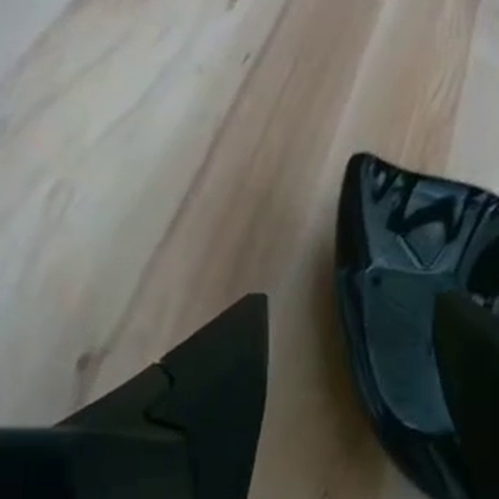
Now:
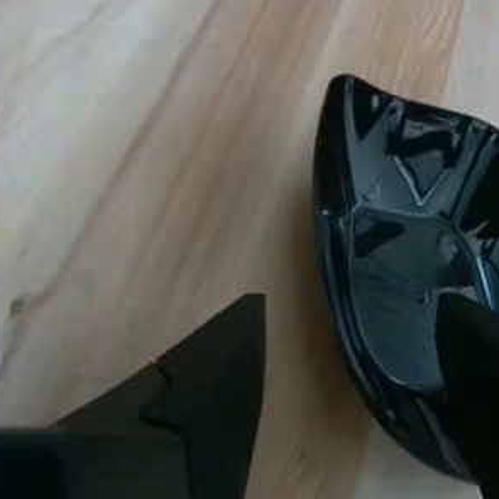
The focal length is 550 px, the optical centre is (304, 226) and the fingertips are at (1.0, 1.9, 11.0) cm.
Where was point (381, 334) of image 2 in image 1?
[395, 383]
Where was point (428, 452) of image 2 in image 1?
[438, 494]
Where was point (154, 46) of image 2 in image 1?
[192, 126]
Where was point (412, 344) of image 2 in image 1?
[423, 390]
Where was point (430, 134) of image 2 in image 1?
[437, 202]
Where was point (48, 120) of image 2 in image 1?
[105, 198]
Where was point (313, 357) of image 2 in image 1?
[335, 409]
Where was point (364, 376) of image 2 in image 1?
[379, 417]
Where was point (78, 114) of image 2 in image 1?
[129, 190]
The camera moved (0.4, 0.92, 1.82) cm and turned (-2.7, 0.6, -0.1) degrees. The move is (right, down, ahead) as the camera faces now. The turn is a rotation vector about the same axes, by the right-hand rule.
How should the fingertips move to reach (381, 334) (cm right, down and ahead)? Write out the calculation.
Match in image 1: (395, 383)
Lens distortion: small
Corrected for the turn = (395, 383) rotated by (2.7, -0.6, 0.1) degrees = (388, 355)
Shift in y = 355 - 334 = 21 px
Pixels from centre = 355 - 226 = 129 px
Depth = (focal length * move down - pixels from centre * move ahead) / shift = (550 * 0.92 - 129 * 1.82) / 21 = (506 - 234.78) / 21 = 271.22 / 21 = 12.9 cm
Right of the camera = (x - centre x) * depth / focal length = (381 - 304) * 12.9 / 550 = 1.8 cm
Down from the camera = (y - centre y) * depth / focal length = (334 - 226) * 12.9 / 550 = 2.5 cm
Offset = (right, down, depth) - fingertips = (1.8, 2.5, 12.9) - (1.0, 1.9, 11.0) = (0.8, 0.6, 1.9) cm
Between the fingers? no
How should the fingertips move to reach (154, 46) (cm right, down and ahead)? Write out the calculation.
Match in image 1: (192, 126)
Lens distortion: small
Corrected for the turn = (192, 126) rotated by (2.7, -0.6, 0.1) degrees = (185, 99)
Shift in y = 99 - 46 = 53 px
Pixels from centre = 99 - 226 = -127 px
Depth = (focal length * move down - pixels from centre * move ahead) / shift = (550 * 0.92 - (-127) * 1.82) / 53 = (506 - (-231.14)) / 53 = 737.14 / 53 = 13.9 cm
Right of the camera = (x - centre x) * depth / focal length = (154 - 304) * 13.9 / 550 = -3.8 cm
Down from the camera = (y - centre y) * depth / focal length = (46 - 226) * 13.9 / 550 = -4.5 cm
Offset = (right, down, depth) - fingertips = (-3.8, -4.5, 13.9) - (1.0, 1.9, 11.0) = (-4.8, -6.4, 2.9) cm
Between the fingers? no
